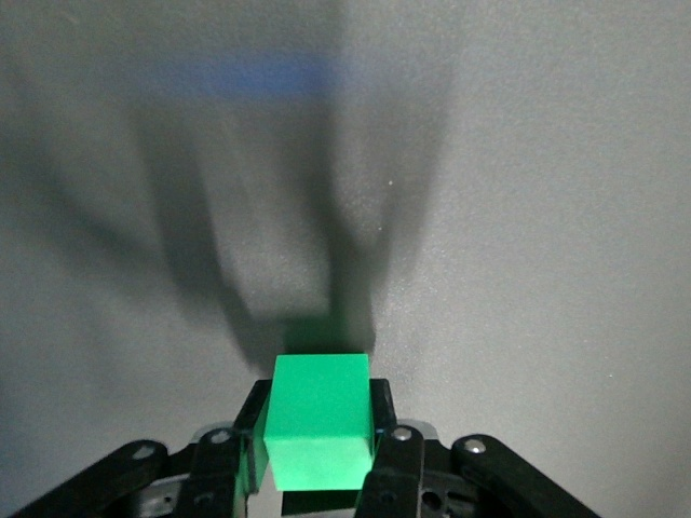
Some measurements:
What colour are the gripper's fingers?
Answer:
Black
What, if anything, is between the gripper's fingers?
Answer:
A green cube is between the gripper's fingers.
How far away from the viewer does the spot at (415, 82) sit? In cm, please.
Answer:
11.3 centimeters
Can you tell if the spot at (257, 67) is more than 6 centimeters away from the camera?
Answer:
Yes
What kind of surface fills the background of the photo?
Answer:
A plain grey surface
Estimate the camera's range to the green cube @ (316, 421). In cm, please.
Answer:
12.9 centimeters
